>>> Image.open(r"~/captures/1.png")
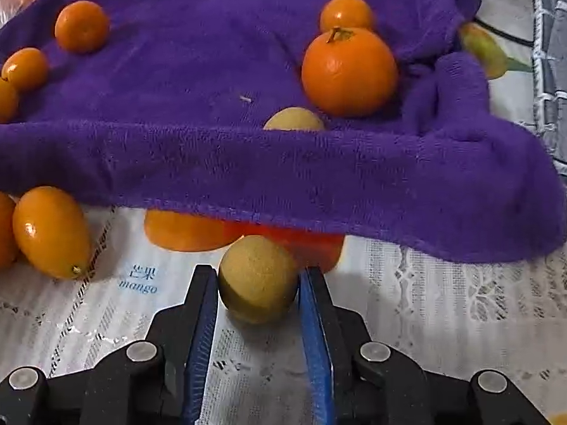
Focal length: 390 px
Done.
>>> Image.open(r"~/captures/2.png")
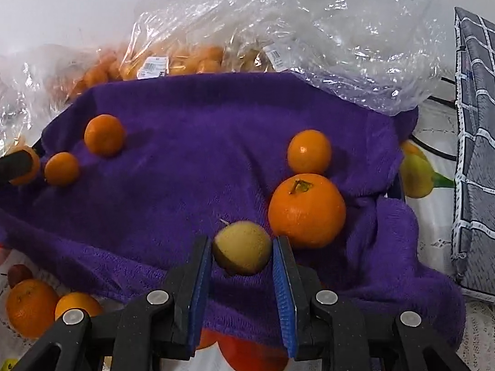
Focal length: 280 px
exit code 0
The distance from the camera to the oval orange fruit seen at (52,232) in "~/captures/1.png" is 13.5 centimeters.
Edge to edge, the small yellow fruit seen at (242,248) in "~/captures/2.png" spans 2.4 centimeters.
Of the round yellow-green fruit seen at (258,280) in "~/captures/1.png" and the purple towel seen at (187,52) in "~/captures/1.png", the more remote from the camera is the purple towel.
